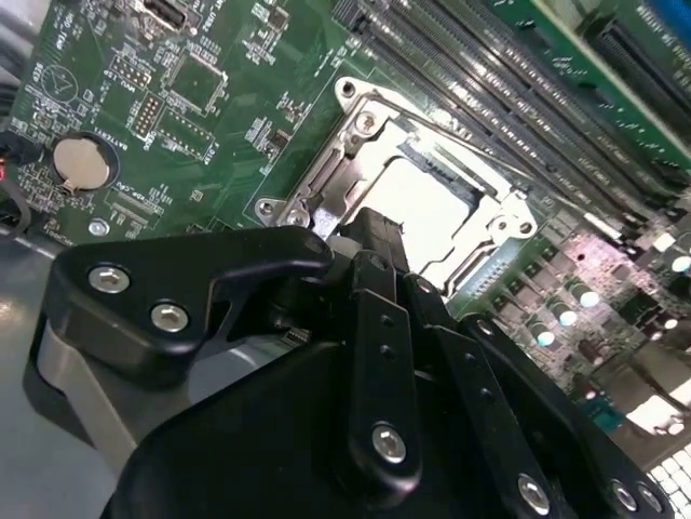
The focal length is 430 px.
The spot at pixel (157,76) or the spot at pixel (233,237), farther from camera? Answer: The spot at pixel (157,76)
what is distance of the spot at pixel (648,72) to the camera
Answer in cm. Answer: Approximately 15.1 cm
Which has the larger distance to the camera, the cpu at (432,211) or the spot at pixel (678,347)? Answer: The spot at pixel (678,347)
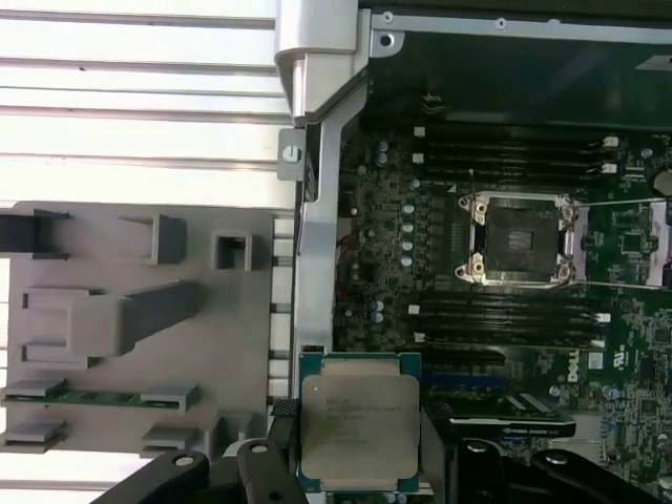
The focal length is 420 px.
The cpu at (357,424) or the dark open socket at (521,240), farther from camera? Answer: The dark open socket
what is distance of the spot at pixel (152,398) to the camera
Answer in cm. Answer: Approximately 32.3 cm
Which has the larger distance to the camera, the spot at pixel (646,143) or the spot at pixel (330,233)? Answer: The spot at pixel (646,143)
